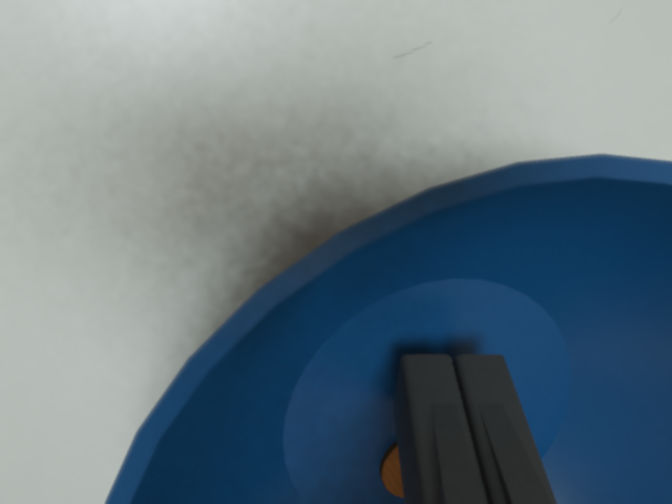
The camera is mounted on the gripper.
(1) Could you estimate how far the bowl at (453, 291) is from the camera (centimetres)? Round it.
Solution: Depth: 11 cm.
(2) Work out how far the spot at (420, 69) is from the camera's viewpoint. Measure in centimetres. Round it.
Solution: The camera is 9 cm from the spot at (420, 69).
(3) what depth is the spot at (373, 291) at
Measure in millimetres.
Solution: Maybe 97 mm.
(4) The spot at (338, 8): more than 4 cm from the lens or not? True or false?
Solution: True
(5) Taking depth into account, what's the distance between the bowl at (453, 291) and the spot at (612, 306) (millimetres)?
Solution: About 35 mm apart.
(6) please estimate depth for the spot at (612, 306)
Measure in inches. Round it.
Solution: 4 in from the camera.
